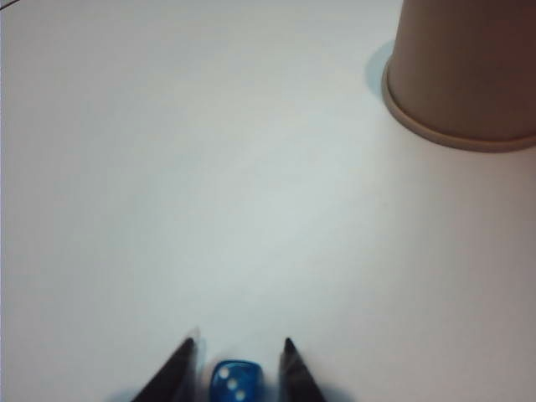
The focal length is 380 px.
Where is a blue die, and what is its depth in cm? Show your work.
Pixel: (233, 383)
Edges: (211, 381), (261, 381)
Span in the image = 261 - 211 = 50 px
True span ≈ 1.3 cm
Distance from the camera = focal length * true span / span in the image = 380 * 1.3 / 50 = 9.9 cm
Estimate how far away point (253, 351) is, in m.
0.11
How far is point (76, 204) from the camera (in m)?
0.15
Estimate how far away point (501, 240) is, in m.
0.11
